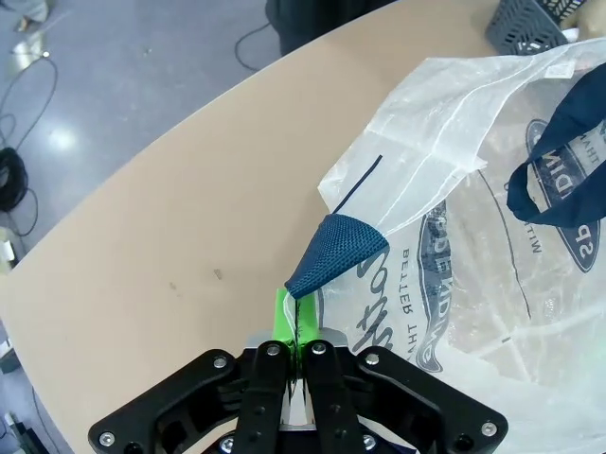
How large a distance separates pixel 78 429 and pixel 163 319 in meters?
0.250

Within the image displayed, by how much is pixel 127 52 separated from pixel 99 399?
5.511 ft

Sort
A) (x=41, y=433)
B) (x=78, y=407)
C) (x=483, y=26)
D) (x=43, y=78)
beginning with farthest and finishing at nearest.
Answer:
1. (x=43, y=78)
2. (x=41, y=433)
3. (x=483, y=26)
4. (x=78, y=407)

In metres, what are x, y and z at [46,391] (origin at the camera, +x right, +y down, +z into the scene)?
(-0.388, 0.243, 0.374)

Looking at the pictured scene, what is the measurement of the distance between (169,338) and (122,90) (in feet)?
4.894

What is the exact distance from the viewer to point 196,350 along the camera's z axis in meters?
0.376

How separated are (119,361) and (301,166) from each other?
0.339 meters

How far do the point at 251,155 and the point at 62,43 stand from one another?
2045 mm

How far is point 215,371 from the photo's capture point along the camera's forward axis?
0.096m

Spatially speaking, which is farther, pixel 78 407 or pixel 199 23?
pixel 199 23

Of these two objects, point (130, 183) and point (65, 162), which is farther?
point (65, 162)

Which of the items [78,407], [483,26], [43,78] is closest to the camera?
[78,407]

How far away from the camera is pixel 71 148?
4.555ft

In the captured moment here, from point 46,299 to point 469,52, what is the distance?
0.707 meters

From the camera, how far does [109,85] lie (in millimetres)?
1414

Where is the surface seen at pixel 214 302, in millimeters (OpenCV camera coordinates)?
(-102, 82, 382)

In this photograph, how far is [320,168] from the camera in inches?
15.59

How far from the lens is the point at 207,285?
1.261 ft

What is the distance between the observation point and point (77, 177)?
1371mm

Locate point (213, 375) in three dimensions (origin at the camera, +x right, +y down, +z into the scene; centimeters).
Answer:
(-2.7, 4.4, 9.5)

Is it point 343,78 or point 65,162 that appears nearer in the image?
point 343,78

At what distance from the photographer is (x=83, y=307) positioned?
387 mm

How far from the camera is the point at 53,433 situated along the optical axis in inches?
49.38
